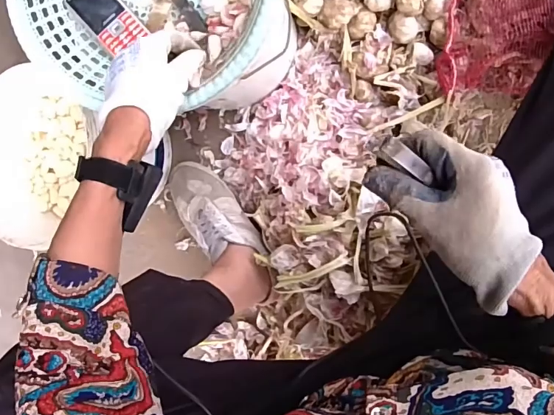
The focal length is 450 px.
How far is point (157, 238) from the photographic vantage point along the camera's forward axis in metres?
0.803

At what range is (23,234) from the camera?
24.61 inches

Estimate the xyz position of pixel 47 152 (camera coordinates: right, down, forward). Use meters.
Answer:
(-0.391, -0.094, 0.698)

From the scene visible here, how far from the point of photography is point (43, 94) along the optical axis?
675mm

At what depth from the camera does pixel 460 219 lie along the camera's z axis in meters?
0.292

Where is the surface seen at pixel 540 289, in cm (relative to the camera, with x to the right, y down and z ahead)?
(18.9, 5.9, 28.2)

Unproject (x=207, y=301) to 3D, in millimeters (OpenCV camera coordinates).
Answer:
(-95, 130, 612)

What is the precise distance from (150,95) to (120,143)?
56 millimetres

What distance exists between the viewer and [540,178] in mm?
410

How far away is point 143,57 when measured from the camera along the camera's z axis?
15.60 inches

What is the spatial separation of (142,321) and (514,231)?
1.537 feet

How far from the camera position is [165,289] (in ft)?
2.048

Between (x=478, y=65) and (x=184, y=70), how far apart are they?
1.518ft

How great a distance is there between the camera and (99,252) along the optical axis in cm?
34.6

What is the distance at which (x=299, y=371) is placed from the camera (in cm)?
45.3

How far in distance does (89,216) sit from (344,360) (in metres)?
0.288
